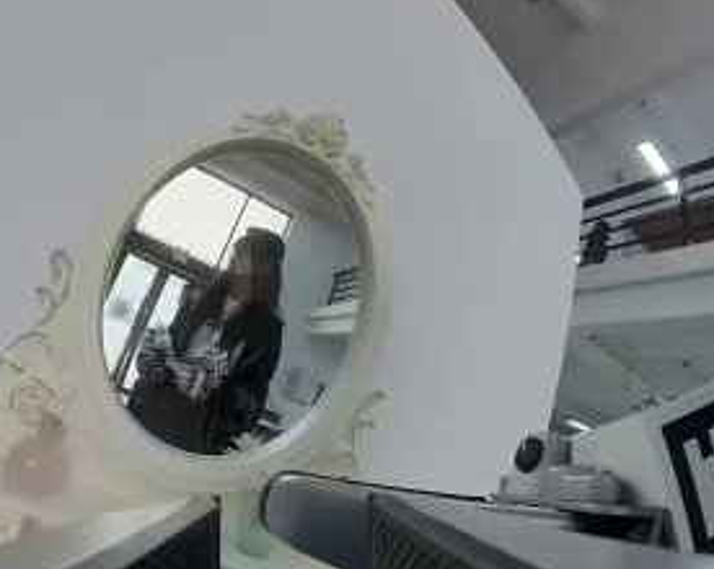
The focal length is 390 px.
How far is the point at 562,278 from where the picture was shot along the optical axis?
3.638 ft

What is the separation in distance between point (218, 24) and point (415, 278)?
2.114 ft

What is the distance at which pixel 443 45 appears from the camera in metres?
1.005

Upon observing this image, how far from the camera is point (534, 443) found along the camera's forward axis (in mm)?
156

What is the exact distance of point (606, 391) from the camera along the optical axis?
3.875 metres

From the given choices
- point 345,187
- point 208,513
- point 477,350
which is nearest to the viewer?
point 208,513

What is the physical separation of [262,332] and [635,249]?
366.0 centimetres

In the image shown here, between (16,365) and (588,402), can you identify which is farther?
(588,402)

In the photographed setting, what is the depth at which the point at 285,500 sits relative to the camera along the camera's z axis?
0.110 meters

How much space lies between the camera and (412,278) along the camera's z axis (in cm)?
78.1

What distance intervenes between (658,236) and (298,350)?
11.186 feet

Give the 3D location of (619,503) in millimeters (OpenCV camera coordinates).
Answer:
(88, 70, 107)

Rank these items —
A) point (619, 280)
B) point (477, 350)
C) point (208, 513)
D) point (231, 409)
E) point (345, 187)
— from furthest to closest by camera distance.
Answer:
point (619, 280) > point (477, 350) > point (345, 187) > point (231, 409) > point (208, 513)

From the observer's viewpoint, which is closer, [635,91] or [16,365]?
[16,365]

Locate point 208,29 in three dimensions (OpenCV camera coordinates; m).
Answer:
(-0.276, -0.503, 0.652)

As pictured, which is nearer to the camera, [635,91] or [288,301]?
[288,301]

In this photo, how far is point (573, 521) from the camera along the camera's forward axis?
0.105 metres

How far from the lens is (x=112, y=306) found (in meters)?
0.525

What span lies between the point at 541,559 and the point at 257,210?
0.680 metres

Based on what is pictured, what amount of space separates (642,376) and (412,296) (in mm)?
4115

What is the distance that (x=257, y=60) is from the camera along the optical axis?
2.253 ft

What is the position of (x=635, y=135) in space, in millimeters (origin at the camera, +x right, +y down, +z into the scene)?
(3553, -1888, 4365)

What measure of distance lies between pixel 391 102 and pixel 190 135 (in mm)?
461
